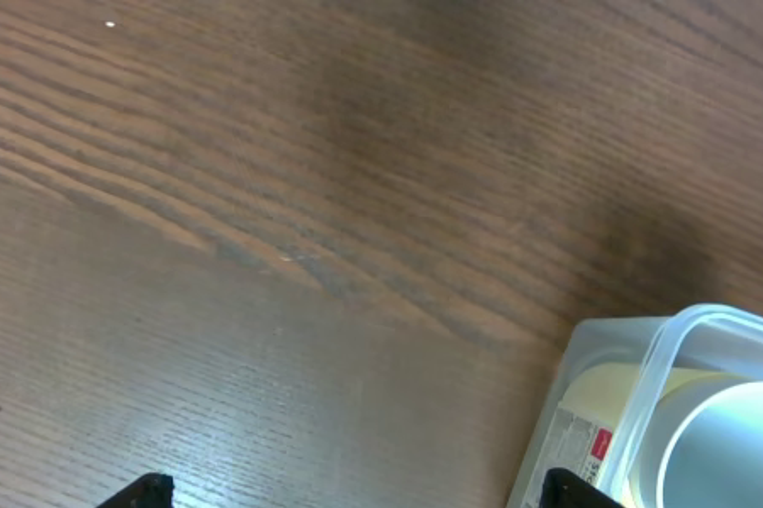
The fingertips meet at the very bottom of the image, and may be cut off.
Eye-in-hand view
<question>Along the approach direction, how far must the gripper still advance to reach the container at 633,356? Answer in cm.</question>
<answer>About 12.4 centimeters along the axis.</answer>
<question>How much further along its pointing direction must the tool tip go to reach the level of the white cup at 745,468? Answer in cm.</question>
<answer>The white cup at 745,468 is 11.0 centimeters ahead.</answer>
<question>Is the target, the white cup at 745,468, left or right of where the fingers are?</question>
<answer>Easy: right.</answer>
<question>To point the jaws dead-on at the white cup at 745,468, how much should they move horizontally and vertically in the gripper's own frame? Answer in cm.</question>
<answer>In the end effector's frame, pointing the fingers straight at the white cup at 745,468 calls for a shift of 17.3 centimeters right and 9.4 centimeters down.</answer>
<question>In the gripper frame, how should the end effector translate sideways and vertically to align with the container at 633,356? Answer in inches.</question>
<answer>Aligning the claw with the container at 633,356 in the end effector's frame takes 4.7 inches right and 1.8 inches down.</answer>
